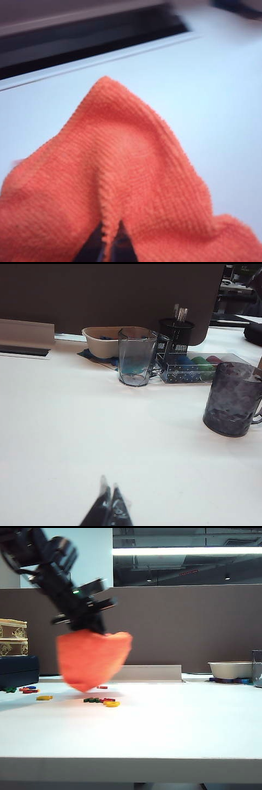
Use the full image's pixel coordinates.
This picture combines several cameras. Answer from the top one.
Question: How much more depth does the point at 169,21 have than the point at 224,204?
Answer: 110 millimetres

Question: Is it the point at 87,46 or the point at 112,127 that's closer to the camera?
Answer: The point at 112,127

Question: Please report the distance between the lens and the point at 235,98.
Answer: 318 millimetres

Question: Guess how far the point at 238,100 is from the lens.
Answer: 317 millimetres

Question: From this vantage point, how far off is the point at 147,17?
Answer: 360 millimetres

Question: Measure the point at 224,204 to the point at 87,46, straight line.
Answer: 248 millimetres

